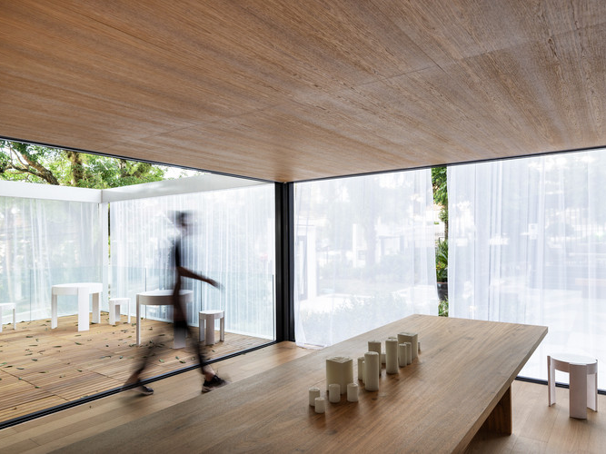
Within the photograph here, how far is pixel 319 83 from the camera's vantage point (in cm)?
212

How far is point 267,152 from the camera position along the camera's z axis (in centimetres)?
383

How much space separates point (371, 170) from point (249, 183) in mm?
1815

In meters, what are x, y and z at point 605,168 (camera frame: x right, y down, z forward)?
(2.70, -0.52, 3.79)

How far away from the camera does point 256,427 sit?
1.51 m

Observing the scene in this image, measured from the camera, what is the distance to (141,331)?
20.4 ft

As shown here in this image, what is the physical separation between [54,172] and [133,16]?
1132cm

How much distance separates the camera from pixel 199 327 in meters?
5.37

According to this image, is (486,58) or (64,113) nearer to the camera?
(486,58)

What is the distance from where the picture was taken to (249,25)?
154cm

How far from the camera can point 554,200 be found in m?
4.04

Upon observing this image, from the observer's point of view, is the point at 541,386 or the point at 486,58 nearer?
the point at 486,58

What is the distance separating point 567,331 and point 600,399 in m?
0.60

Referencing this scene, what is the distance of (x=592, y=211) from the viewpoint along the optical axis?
3856mm

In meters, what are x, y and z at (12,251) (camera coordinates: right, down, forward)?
(-4.34, 0.37, 6.38)

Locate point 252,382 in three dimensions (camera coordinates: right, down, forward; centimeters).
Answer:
(-24, 73, 201)

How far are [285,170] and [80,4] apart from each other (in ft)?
11.5

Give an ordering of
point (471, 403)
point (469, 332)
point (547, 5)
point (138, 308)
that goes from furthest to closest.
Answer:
point (138, 308) → point (469, 332) → point (471, 403) → point (547, 5)

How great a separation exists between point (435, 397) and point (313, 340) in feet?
13.0

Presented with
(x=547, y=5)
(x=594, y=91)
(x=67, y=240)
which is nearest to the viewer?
(x=547, y=5)

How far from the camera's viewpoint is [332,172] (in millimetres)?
5061

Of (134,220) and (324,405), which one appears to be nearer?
(324,405)

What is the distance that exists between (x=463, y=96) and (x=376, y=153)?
5.33 feet
